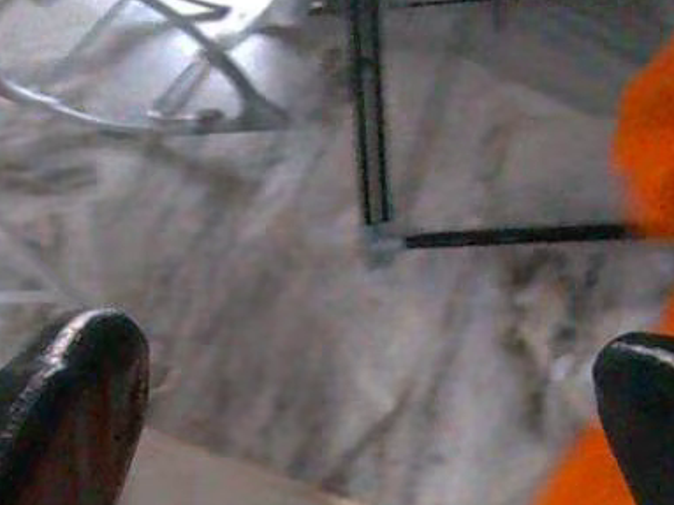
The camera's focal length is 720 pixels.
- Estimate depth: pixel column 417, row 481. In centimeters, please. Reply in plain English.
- Relative to the camera, pixel column 417, row 481 sits at a depth of 82.1cm.
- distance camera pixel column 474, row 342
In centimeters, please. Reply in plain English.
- By my estimate, pixel column 474, row 342 is 93.7cm from the camera.
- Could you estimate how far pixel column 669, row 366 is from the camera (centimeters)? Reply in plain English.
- By my estimate, pixel column 669, row 366 is 8.5cm from the camera.
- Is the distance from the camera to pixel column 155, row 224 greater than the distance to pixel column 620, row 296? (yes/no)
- Yes.
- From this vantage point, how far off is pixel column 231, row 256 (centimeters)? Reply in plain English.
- Pixel column 231, row 256 has a depth from the camera of 107.9cm.
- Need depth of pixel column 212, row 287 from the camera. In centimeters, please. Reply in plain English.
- The scene depth at pixel column 212, row 287 is 104.3cm.
